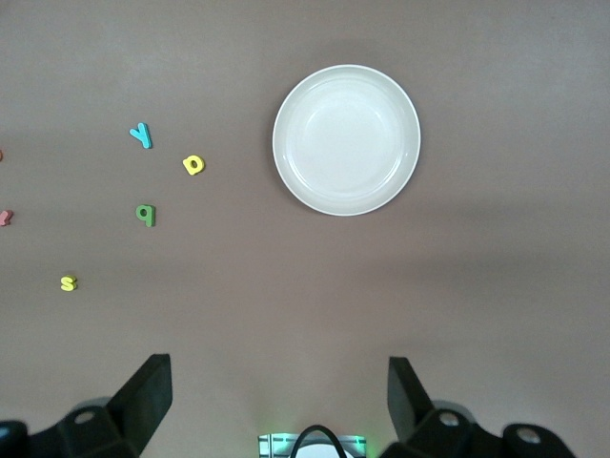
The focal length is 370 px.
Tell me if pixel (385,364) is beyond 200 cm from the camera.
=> No
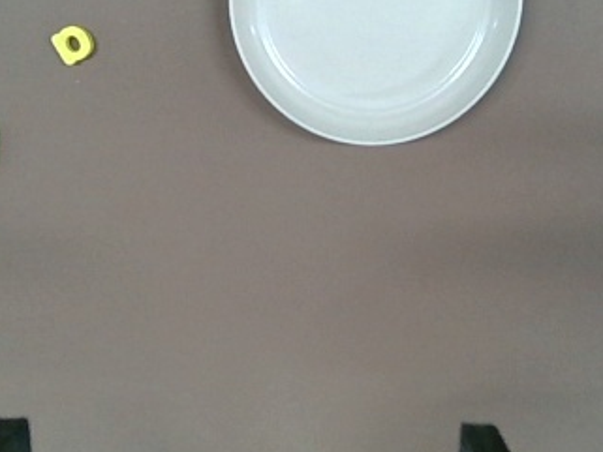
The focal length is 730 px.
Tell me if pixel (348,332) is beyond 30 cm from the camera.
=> Yes
